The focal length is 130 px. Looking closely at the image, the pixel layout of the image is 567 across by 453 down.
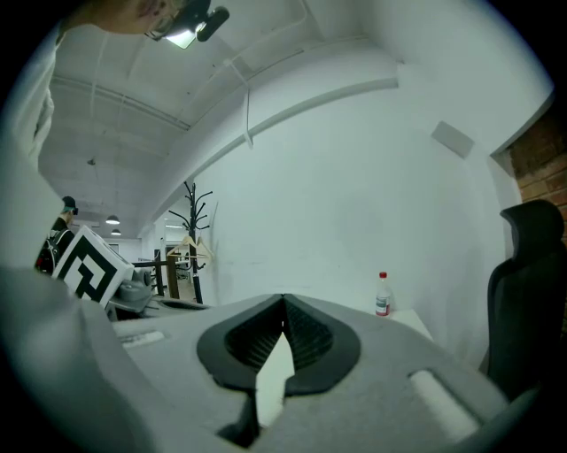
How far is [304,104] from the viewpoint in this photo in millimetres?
824

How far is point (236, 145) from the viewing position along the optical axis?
47.20 inches

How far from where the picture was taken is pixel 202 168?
1.478m

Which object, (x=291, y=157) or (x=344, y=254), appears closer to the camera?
(x=344, y=254)

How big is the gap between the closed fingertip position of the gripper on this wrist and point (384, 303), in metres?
0.633

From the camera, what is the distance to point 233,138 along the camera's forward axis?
1.150 metres

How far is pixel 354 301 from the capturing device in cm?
61.6

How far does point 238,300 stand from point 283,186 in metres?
0.992

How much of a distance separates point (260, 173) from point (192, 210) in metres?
0.678

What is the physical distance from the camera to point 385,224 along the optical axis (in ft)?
1.901

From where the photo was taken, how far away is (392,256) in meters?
0.549

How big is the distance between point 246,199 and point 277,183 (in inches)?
11.95

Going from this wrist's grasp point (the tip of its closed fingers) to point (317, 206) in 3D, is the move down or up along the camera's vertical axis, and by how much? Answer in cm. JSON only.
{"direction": "up", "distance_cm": 17.4}

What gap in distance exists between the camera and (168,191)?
2089mm

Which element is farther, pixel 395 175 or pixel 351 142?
pixel 351 142

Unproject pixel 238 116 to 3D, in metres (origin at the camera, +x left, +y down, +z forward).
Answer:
(0.488, -1.219, 1.179)

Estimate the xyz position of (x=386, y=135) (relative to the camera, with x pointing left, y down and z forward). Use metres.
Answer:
(-0.607, -0.538, 0.577)

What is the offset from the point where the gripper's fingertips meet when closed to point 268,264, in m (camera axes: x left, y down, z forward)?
(0.093, 0.209, 0.794)

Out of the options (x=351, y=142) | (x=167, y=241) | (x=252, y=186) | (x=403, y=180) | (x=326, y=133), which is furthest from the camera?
(x=167, y=241)

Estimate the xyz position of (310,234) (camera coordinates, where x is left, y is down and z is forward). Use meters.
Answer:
(-0.160, 0.046, 0.773)

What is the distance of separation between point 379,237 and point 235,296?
1160 mm

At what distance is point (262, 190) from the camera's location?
3.207 ft

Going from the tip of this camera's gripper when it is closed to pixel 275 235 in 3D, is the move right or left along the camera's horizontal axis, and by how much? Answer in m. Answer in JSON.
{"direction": "left", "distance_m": 0.042}

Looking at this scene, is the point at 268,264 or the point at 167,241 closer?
the point at 268,264

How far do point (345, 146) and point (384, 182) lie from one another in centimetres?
31.6

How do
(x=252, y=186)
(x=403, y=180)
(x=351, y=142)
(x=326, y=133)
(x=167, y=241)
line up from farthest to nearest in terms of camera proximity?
(x=167, y=241) > (x=252, y=186) > (x=326, y=133) > (x=351, y=142) > (x=403, y=180)

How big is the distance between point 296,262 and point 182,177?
2191 millimetres
